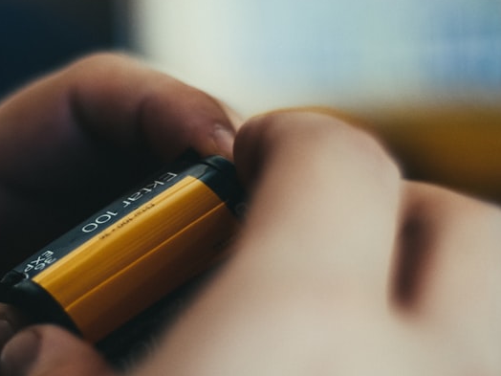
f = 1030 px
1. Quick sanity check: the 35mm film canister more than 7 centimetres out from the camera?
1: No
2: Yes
2
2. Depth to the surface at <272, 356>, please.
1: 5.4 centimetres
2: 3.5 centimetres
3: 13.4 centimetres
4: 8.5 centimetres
3
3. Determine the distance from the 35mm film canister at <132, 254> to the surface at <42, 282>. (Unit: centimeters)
1.7 centimetres
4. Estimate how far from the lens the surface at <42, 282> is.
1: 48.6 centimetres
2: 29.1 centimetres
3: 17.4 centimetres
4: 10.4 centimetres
3
